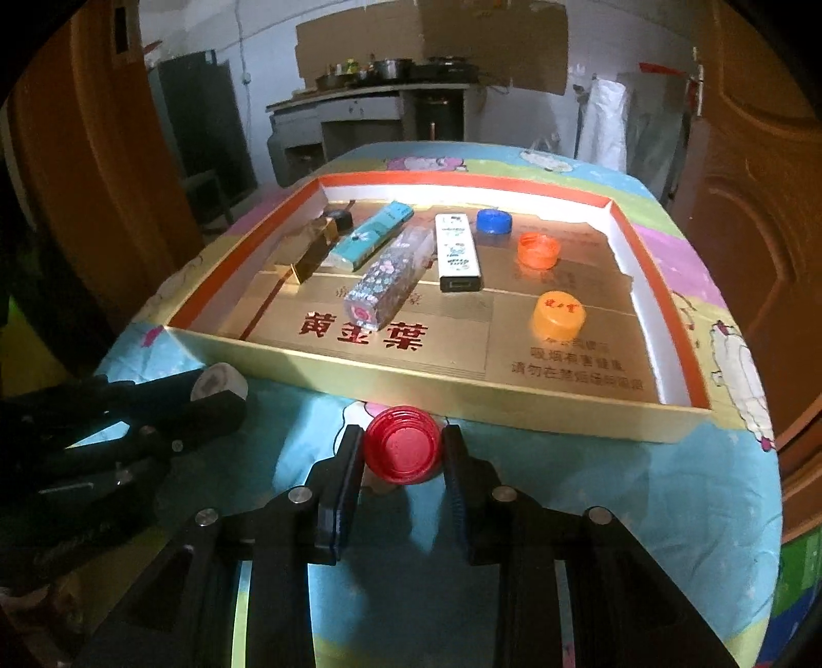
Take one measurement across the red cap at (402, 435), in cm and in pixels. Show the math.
True size ~ 3.1 cm
Edges: (402, 406), (402, 484)
Apparent size = 484 - 406 = 78 px
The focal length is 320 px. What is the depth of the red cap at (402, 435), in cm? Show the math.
Depth = focal length * true size / apparent size = 320 * 3.1 / 78 = 12.7 cm
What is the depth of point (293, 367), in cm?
14.1
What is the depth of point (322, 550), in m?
0.065
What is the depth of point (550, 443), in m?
0.126
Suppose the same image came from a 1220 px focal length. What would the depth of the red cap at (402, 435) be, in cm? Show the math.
Depth = focal length * true size / apparent size = 1220 * 3.1 / 78 = 48.5 cm
